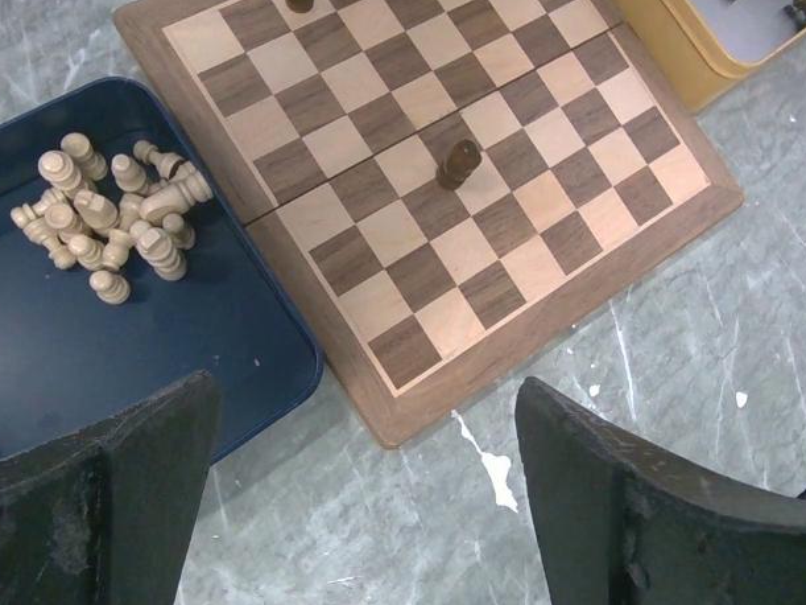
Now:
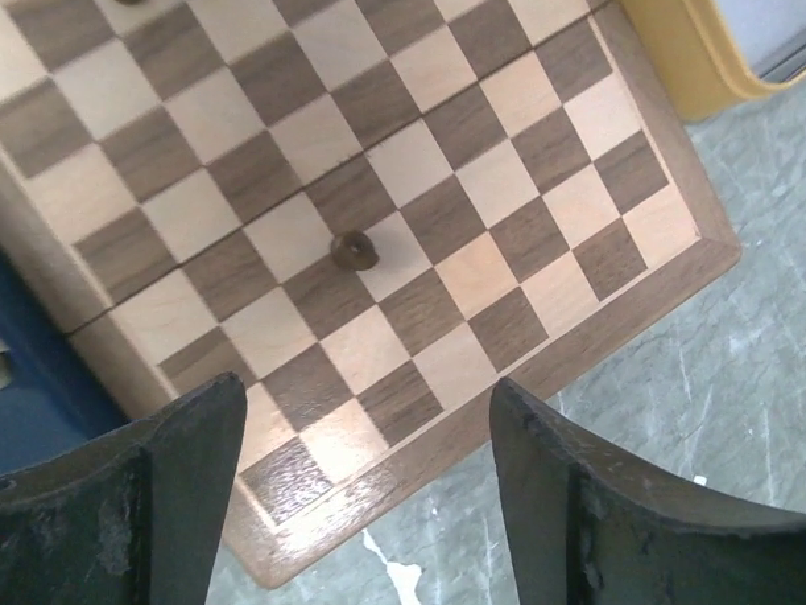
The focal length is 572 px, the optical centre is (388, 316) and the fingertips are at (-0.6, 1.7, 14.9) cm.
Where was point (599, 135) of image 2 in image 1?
[625, 107]
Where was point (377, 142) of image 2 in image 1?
[467, 104]
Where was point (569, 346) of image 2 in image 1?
[619, 259]
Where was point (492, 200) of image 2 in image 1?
[551, 147]
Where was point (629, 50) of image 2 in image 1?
[639, 53]
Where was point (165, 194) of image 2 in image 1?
[319, 131]
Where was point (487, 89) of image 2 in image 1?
[541, 74]
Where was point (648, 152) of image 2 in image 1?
[662, 121]
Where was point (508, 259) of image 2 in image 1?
[566, 190]
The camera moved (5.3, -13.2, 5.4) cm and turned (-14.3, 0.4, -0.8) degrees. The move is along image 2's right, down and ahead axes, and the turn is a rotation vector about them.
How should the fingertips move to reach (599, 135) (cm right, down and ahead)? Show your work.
Match in image 1: (625, 107)
Lens distortion: small
With the camera's turn undone = (625, 107) rotated by (14.3, -0.4, 0.8) degrees = (657, -70)
Disparity in y = -70 − 135 = -205 px
Pixels from centre = -70 − 316 = -386 px
Depth = (focal length × move down − pixels from centre × move ahead) / disparity = (572 × (-13.2) − (-386) × 5.4) / (-205) = (-7550.4 − (-2084.4)) / (-205) = -5466 / (-205) = 26.7 cm
Right of the camera = (x − centre x) × depth / focal length = (599 − 388) × 26.7 / 572 = 9.8 cm
Down from the camera = (y − centre y) × depth / focal length = (135 − 316) × 26.7 / 572 = -8.4 cm
From the fingertips = (right, down, depth) − fingertips = (9.8, -8.4, 26.7) − (-0.6, 1.7, 14.9) = (10.4, -10.1, 11.8) cm
Between the fingers? no
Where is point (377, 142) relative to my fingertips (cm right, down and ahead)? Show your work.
Match in image 1: (467, 104)
Lens distortion: small
With the camera's turn undone = (467, 104) rotated by (14.3, -0.4, 0.8) degrees = (478, -77)
Disparity in y = -77 − 142 = -219 px
Pixels from centre = -77 − 316 = -393 px
Depth = (focal length × move down − pixels from centre × move ahead) / disparity = (572 × (-13.2) − (-393) × 5.4) / (-219) = (-7550.4 − (-2122.2)) / (-219) = -5428.2 / (-219) = 24.8 cm
Right of the camera = (x − centre x) × depth / focal length = (377 − 388) × 24.8 / 572 = -0.5 cm
Down from the camera = (y − centre y) × depth / focal length = (142 − 316) × 24.8 / 572 = -7.5 cm
From the fingertips = (right, down, depth) − fingertips = (-0.5, -7.5, 24.8) − (-0.6, 1.7, 14.9) = (0.1, -9.2, 9.9) cm
Between the fingers? no
